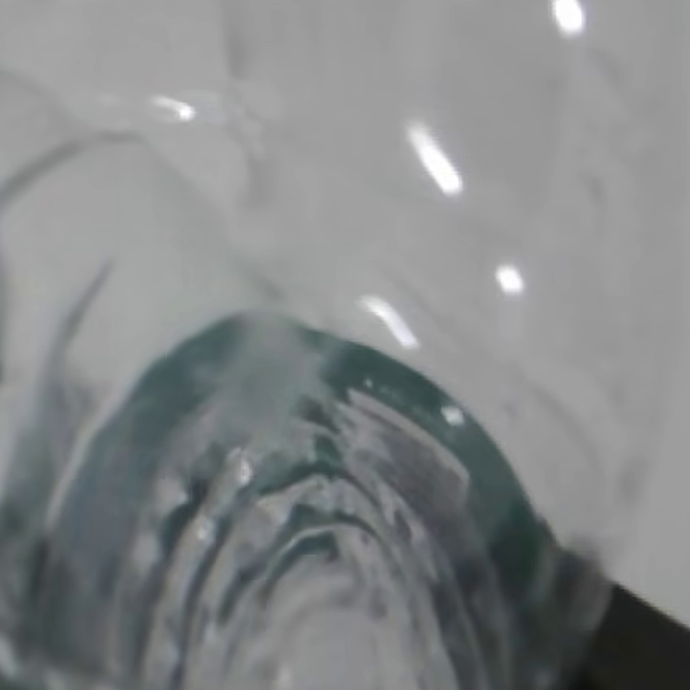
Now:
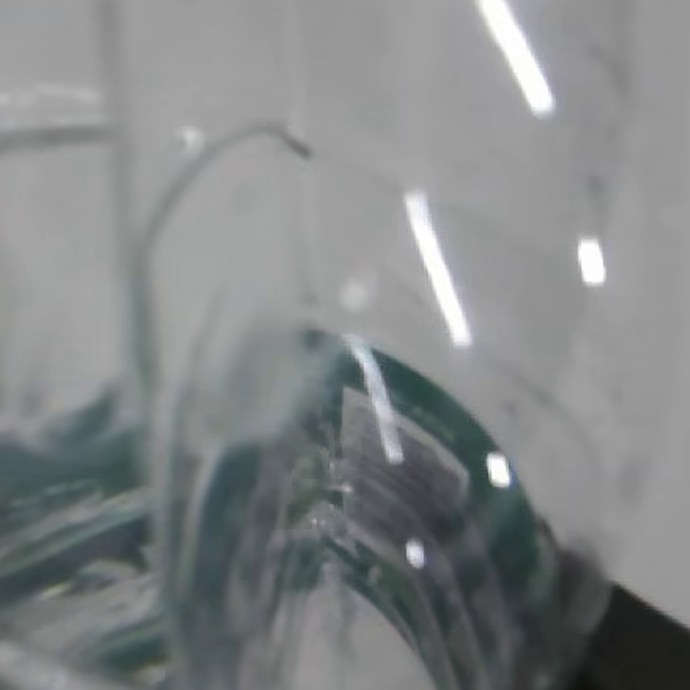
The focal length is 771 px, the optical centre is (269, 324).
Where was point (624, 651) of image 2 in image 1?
on the gripper
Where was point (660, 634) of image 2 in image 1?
on the gripper
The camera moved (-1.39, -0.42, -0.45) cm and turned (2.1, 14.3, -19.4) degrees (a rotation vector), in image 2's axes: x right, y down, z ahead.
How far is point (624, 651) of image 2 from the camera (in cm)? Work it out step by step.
In image 1: it moves with the camera, so can't triangulate
Depth ≈ 7.0 cm
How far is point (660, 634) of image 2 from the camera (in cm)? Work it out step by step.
In image 1: it moves with the camera, so can't triangulate
Depth ≈ 7.3 cm
